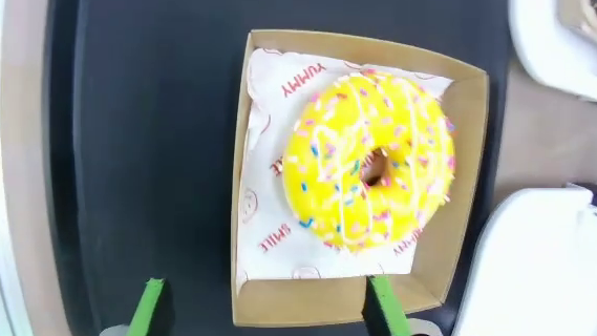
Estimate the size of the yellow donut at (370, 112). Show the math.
Physical span ~ 8.6 cm
Edges: (351, 75), (384, 243)
Span in pixels = sqrt((384 - 351)**2 + (243 - 75)**2) = 171 px
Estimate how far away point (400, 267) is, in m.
0.233
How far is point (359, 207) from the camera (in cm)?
17.9
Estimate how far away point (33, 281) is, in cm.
17.7
